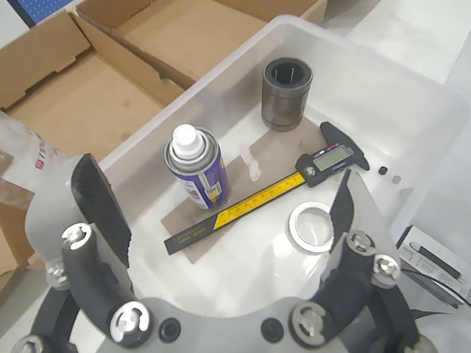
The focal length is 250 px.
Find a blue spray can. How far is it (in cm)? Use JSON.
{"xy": [197, 168], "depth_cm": 18.3}
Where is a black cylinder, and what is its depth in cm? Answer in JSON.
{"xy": [286, 93], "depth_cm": 24.5}
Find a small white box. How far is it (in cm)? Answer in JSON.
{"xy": [440, 265], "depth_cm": 75.3}
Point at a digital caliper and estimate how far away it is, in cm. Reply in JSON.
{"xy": [266, 194], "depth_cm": 25.8}
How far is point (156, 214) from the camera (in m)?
0.270
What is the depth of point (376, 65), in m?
0.221
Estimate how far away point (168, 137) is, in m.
0.228
